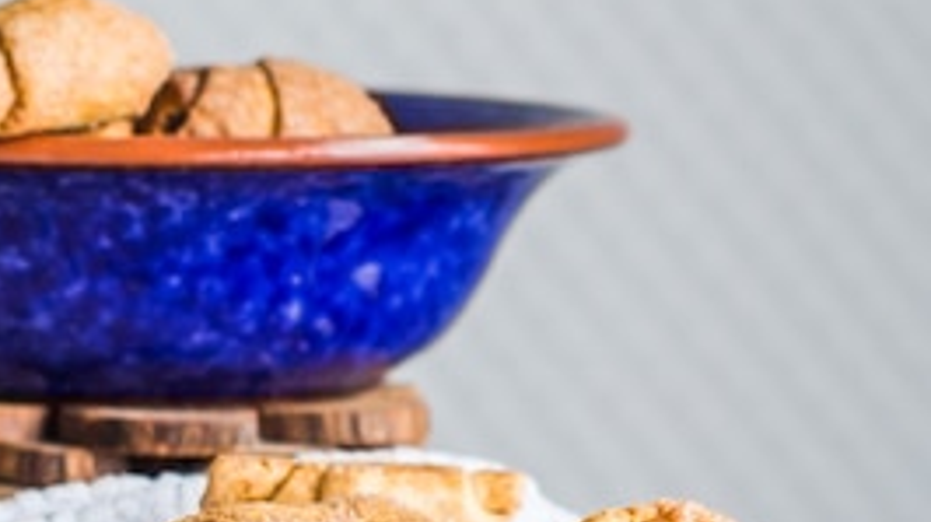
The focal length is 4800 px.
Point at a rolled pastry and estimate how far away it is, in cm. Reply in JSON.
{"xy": [383, 488], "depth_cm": 90.8}
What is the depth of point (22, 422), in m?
1.03
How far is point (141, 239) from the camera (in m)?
1.02
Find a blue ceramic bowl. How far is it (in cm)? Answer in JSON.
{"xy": [180, 250], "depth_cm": 101.9}
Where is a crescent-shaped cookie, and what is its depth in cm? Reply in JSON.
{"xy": [47, 68], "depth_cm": 101.8}
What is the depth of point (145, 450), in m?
1.03
